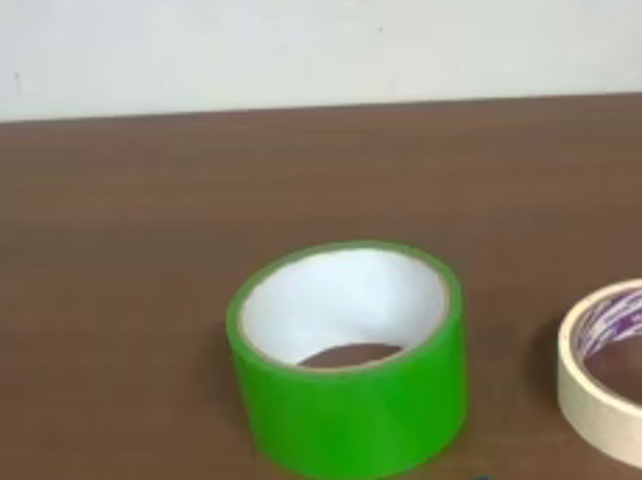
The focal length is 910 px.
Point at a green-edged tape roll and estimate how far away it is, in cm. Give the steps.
Location: (355, 422)
Opposite edges: (236, 372), (462, 351)
Span in the image = sqrt((462 - 236)**2 + (372 - 351)**2) = 227 px
Real span ~ 8.2 cm
Distance from the camera = focal length * real span / span in the image = 910 * 8.2 / 227 = 32.9 cm
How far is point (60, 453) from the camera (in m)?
0.365
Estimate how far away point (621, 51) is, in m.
0.592
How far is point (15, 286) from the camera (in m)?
0.475
